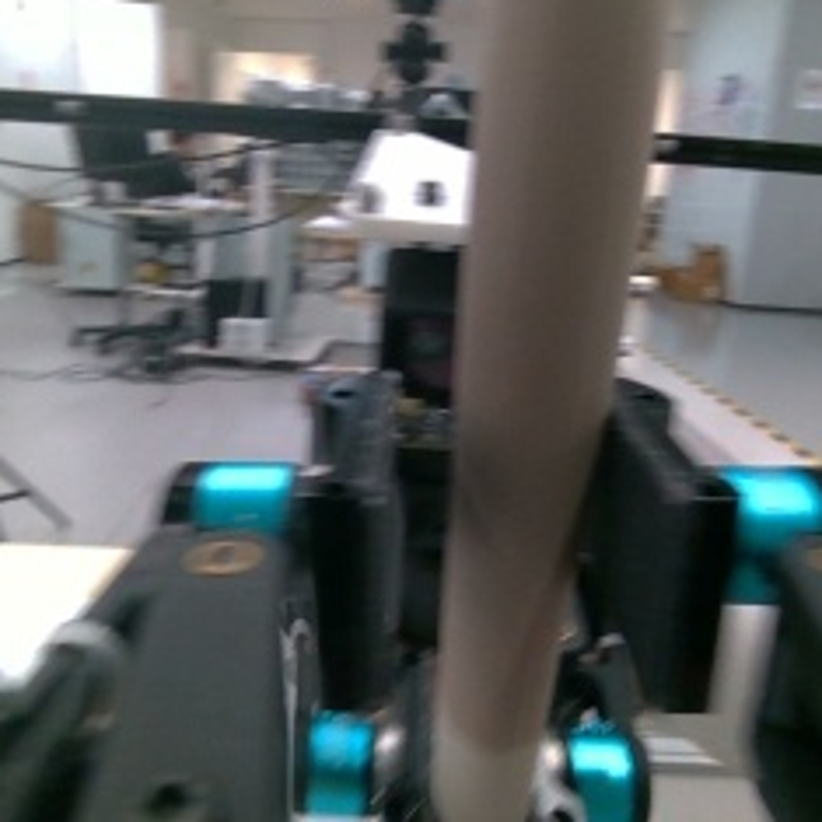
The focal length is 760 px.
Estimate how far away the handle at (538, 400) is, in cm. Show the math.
Real span: about 1.7 cm
Edges: (455, 394), (605, 406)
Span in pixels = sqrt((605 - 455)^2 + (406 - 394)^2) = 150 px
Depth = focal length * real span / span in pixels = 760 * 1.7 / 150 = 8.6 cm
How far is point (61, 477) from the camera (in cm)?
220.5
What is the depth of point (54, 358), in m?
3.444
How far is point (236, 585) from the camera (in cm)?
6.5
